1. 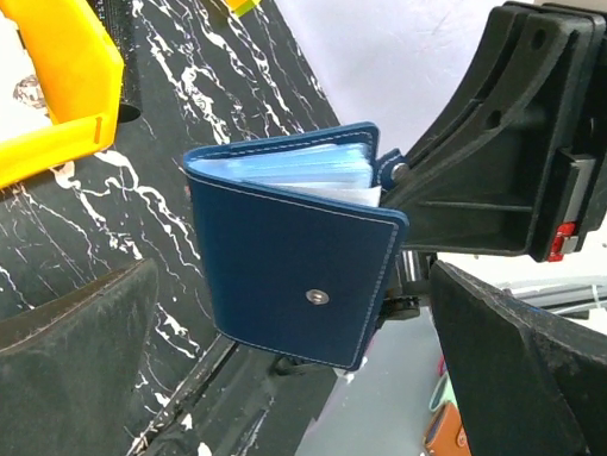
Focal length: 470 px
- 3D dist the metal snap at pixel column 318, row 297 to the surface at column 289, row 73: 498 millimetres
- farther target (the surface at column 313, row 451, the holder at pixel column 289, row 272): the surface at column 313, row 451
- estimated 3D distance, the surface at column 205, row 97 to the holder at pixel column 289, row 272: 343 millimetres
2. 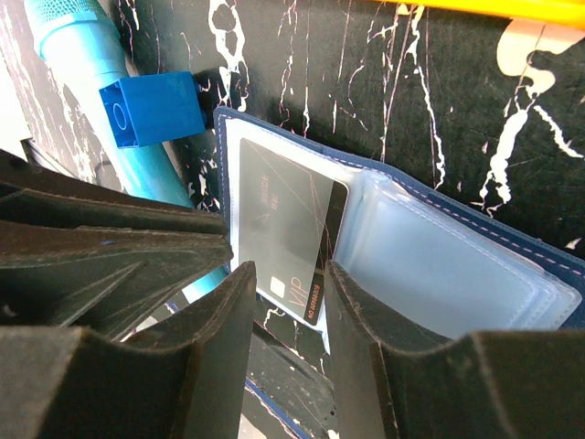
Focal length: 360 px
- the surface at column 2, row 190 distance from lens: 122 millimetres
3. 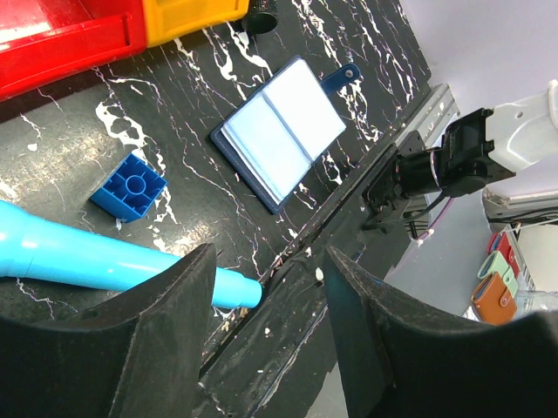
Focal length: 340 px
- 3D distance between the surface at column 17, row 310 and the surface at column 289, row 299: 228 millimetres
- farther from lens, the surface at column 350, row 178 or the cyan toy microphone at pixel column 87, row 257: the surface at column 350, row 178
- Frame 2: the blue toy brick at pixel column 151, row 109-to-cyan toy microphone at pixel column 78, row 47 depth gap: 34 millimetres
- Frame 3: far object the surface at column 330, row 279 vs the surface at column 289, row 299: the surface at column 289, row 299
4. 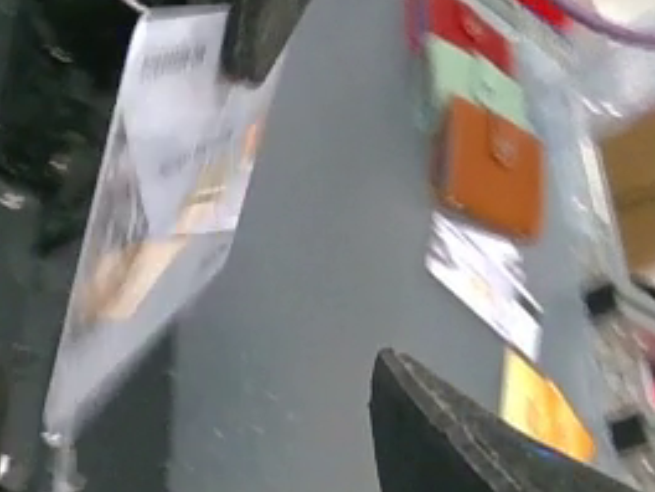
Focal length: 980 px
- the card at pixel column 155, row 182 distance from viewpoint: 129 millimetres
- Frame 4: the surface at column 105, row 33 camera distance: 447 millimetres
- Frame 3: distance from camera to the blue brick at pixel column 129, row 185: 231 millimetres
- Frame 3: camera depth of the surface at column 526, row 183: 686 millimetres
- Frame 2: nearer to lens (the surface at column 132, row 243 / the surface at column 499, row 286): the surface at column 499, row 286
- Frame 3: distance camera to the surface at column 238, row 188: 329 millimetres
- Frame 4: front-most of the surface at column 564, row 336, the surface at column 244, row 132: the surface at column 244, row 132
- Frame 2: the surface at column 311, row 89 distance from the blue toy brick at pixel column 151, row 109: 83 millimetres
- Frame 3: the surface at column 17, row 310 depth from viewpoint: 211 millimetres
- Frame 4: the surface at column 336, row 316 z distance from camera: 549 millimetres
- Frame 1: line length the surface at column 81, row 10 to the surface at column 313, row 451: 430 millimetres
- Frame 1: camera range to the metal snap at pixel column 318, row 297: 191 millimetres
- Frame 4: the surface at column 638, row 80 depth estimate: 757 millimetres
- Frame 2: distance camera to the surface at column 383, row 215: 122 millimetres
